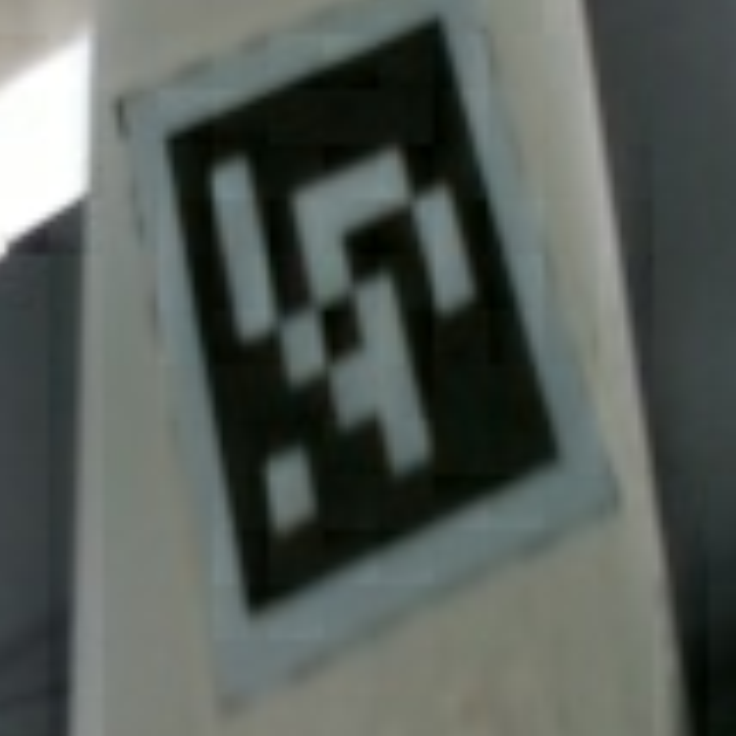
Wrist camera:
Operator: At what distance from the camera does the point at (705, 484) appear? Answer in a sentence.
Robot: The camera is separated from the point at (705, 484) by 38.6 centimeters.
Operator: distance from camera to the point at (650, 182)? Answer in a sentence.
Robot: As far as I can tell, the point at (650, 182) is 29.2 centimeters from the camera.
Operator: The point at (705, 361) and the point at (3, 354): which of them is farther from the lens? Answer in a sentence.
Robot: Of the point at (705, 361) and the point at (3, 354), the one with the larger depth is the point at (705, 361).
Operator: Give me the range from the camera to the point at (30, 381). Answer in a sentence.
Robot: As far as I can tell, the point at (30, 381) is 25.6 centimeters from the camera.
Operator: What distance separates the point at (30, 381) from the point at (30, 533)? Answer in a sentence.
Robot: A string stretched from the point at (30, 381) to the point at (30, 533) would measure 3.7 centimeters.
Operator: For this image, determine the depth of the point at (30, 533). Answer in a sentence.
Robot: The distance from the camera to the point at (30, 533) is 28.3 centimeters.
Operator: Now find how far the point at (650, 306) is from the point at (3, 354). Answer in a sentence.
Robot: The distance from the point at (3, 354) to the point at (650, 306) is 18.1 centimeters.
